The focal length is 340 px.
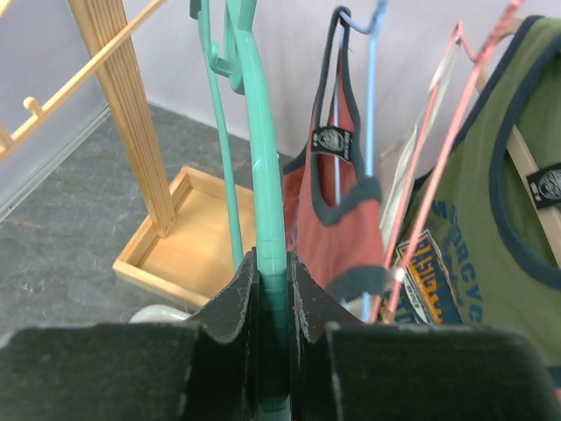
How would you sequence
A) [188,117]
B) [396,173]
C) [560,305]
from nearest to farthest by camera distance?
[560,305] → [396,173] → [188,117]

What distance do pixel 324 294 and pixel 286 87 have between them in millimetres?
631

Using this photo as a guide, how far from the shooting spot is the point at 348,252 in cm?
22.5

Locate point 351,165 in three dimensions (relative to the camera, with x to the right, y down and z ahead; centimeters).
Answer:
(6.8, -4.3, 32.0)

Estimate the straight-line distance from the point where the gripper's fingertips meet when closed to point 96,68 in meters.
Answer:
0.271

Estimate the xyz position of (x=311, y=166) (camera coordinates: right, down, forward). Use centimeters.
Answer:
(3.5, -4.9, 37.2)

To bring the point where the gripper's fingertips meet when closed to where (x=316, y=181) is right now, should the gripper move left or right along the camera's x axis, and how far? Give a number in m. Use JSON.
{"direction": "right", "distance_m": 0.040}

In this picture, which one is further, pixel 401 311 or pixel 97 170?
pixel 97 170

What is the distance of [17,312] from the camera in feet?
1.794

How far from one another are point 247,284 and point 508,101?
373 millimetres

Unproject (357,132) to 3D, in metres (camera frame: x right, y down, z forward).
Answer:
(0.075, -0.075, 0.329)

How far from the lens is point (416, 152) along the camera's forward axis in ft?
1.294

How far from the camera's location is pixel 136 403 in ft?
0.098

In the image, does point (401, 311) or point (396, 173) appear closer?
point (396, 173)

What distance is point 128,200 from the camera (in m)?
0.680

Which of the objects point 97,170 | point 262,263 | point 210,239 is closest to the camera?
point 262,263

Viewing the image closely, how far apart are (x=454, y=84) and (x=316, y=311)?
0.584 m

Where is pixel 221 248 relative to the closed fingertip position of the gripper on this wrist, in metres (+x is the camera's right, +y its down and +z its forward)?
(-0.106, 0.049, 0.493)

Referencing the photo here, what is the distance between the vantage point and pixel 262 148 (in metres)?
0.131

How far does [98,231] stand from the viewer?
63.7 centimetres

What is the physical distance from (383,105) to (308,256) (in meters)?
0.399

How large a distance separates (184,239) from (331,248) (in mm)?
437

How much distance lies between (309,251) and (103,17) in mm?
286

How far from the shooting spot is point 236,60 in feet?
0.547

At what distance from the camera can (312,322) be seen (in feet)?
0.244

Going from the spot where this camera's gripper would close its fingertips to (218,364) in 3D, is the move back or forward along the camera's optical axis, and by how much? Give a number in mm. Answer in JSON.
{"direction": "back", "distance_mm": 106}

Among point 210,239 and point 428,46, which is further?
point 210,239
